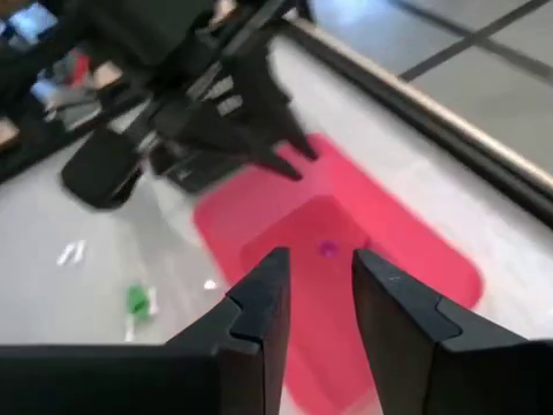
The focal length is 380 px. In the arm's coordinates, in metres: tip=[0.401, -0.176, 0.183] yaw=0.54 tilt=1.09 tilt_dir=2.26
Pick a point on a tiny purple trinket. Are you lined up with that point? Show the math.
Tiny purple trinket: pixel (327, 247)
Where the gripper would land if it went straight down: (386, 408)
Gap right in the image ≈ -0.030 m
Gap up in the image ≈ 0.123 m
Image right, in the arm's axes = (cos(yaw), sin(yaw)) = (cos(0.54), sin(0.54)) = (0.858, 0.514)
Image up, in the arm's axes = (-sin(yaw), cos(yaw)) = (-0.514, 0.858)
Move = gap right × image right + gap up × image up = -0.030 × (0.858, 0.514) + 0.123 × (-0.514, 0.858) = (-0.089, 0.090) m
New position = tip + move = (0.401, -0.176) + (-0.089, 0.090) = (0.312, -0.086) m
Distance to move = √((-0.089)² + 0.090²) = 0.127 m
Lined up (within 0.02 m)? 0.127 ≥ 0.02, so no
